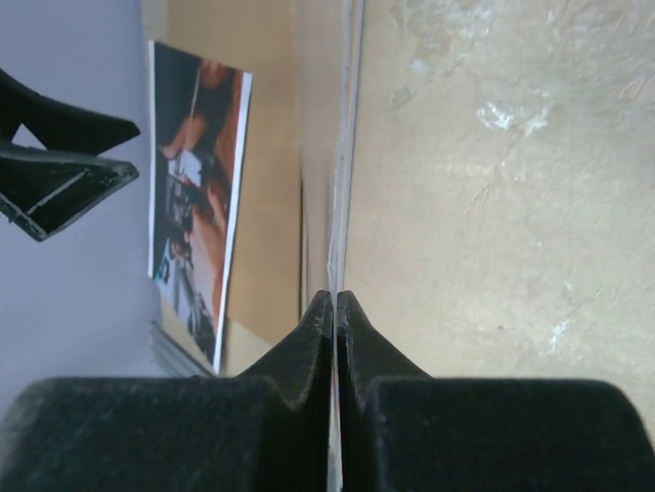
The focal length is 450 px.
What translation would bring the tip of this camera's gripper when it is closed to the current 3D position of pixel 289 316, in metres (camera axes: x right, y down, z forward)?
(-0.043, 0.056, 0.319)

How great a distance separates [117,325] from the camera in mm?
802

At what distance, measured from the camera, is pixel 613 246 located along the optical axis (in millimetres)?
226

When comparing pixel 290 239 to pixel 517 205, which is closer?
pixel 517 205

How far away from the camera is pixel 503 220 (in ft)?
0.891

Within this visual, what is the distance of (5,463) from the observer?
31 millimetres

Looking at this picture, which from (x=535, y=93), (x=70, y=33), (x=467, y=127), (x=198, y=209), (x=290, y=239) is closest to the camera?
(x=535, y=93)

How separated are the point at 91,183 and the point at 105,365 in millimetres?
584

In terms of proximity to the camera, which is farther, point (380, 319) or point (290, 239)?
point (290, 239)

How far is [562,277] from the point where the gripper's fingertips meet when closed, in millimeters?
164

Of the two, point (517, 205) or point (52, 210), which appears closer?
point (517, 205)

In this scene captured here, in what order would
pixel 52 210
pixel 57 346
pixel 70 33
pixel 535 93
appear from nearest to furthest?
pixel 535 93
pixel 52 210
pixel 70 33
pixel 57 346

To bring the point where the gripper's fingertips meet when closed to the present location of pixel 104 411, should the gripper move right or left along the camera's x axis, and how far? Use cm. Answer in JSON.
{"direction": "left", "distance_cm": 1.9}

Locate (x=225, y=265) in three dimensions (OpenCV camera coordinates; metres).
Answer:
(-0.128, 0.025, 0.566)

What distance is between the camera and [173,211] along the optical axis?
67.8cm

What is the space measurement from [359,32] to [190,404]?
14.08 inches

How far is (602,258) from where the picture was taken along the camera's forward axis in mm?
230

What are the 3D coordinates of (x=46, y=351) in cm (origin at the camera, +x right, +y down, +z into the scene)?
(-46.4, 17.3, 73.7)

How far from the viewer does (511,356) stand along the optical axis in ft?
0.915

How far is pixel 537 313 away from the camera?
0.858ft

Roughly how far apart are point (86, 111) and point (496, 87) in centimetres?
33.3

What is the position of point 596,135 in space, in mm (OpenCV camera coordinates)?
(139, -57, 226)

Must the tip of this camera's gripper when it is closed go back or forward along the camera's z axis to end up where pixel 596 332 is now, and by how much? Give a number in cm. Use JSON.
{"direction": "forward", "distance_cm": 8.8}

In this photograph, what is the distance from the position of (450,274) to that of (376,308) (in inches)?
3.28

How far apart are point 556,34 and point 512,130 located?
54mm

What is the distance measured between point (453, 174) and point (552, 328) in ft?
0.374

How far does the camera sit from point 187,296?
68.2cm
